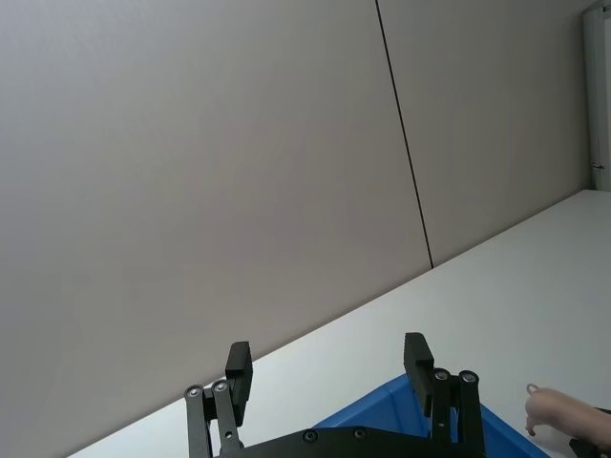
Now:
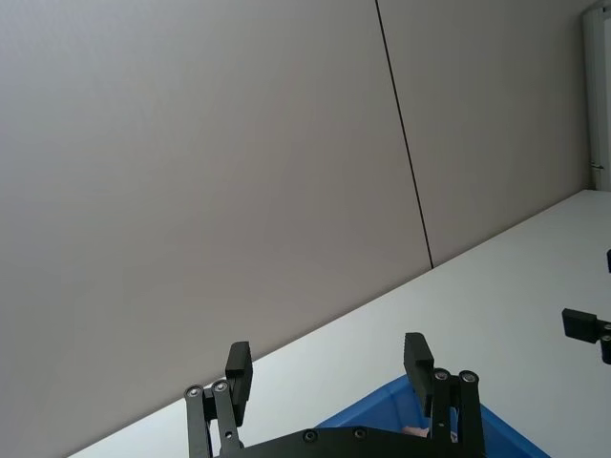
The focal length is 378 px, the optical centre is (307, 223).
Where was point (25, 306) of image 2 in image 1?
[25, 306]
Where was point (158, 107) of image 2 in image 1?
[159, 107]
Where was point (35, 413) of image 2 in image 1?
[36, 413]
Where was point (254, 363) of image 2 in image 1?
[254, 362]
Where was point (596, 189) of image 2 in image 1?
[596, 189]
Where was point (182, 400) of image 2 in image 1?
[182, 400]
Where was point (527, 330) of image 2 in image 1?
[527, 330]
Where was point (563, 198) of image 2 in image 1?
[564, 198]
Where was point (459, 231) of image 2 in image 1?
[459, 231]
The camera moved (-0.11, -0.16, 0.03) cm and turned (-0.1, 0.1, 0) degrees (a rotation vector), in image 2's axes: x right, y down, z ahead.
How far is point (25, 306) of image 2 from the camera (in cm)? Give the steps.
Match in image 1: (25, 306)
Lens distortion: small
With the camera's turn undone = (25, 306) rotated by (0.1, -0.1, 0) degrees = (24, 305)
Shift in x = 24 - 25 = -1 px, too small to triangulate
Depth by eye ~ 44.3 cm
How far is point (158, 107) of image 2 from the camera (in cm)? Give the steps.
Match in image 1: (159, 107)
Lens distortion: small
With the camera's turn undone = (159, 107) rotated by (0.1, -0.1, 0) degrees = (158, 106)
Shift in y = 106 - 107 = -1 px, too small to triangulate
Depth by eye ~ 46.7 cm
